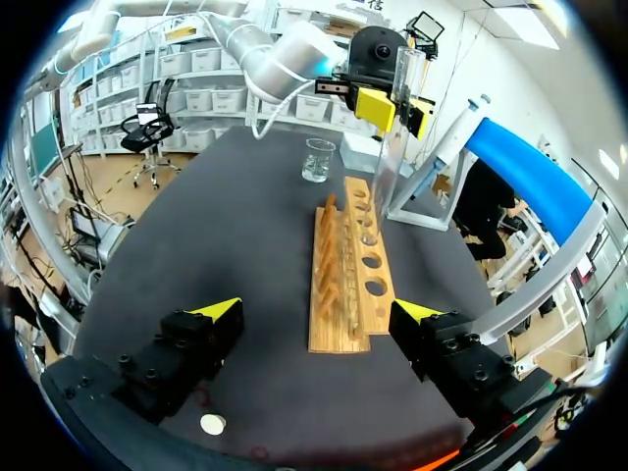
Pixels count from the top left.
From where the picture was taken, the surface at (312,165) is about 42.4 cm away.
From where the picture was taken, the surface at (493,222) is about 114.6 cm away.
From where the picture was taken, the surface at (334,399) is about 15.9 cm away.
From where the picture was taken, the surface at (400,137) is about 13.4 cm away.
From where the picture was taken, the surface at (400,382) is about 17.8 cm away.
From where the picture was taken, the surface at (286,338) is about 20.5 cm away.
